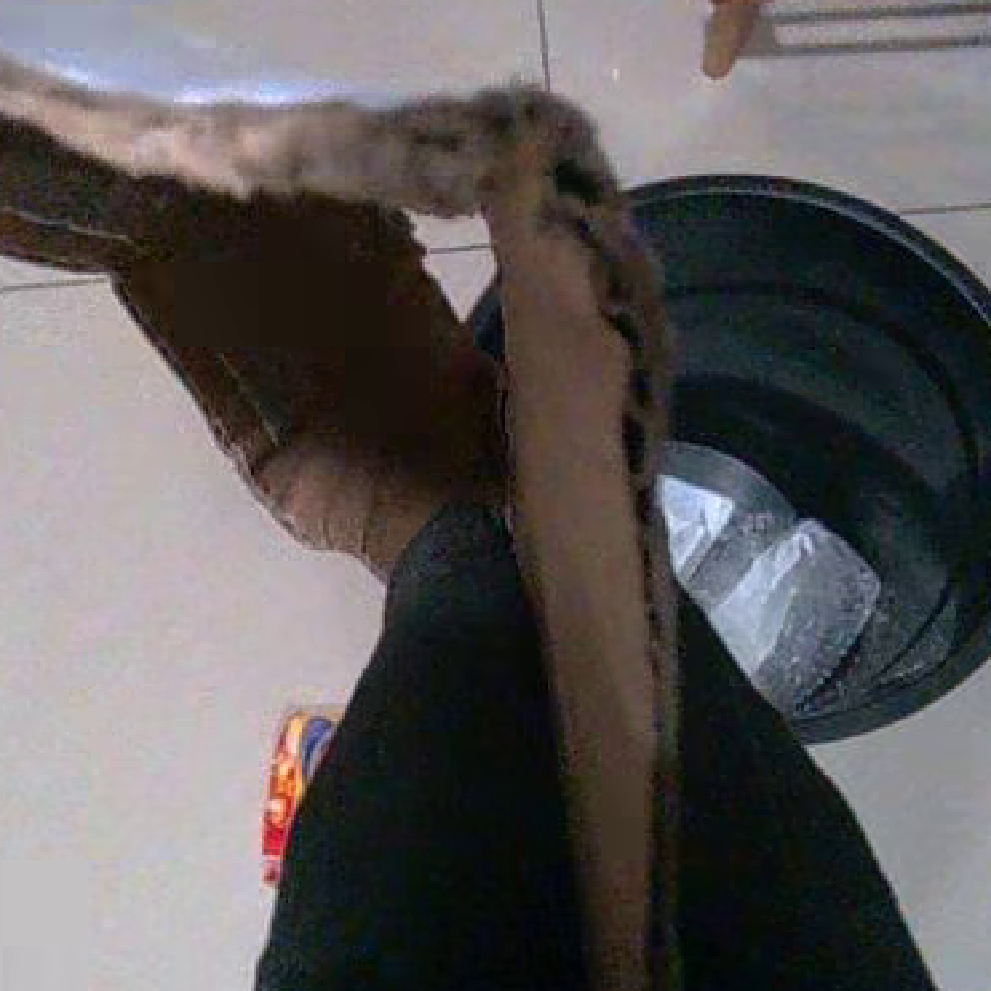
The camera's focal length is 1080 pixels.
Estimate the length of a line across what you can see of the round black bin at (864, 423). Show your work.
True size ≈ 22.3 cm
Endpoints: (766, 181), (966, 673)
Apparent size = √((966 - 766)² + (673 - 181)²) = 531 px
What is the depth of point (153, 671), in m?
0.69
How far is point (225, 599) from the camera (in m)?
0.69
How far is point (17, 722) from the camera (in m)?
0.68
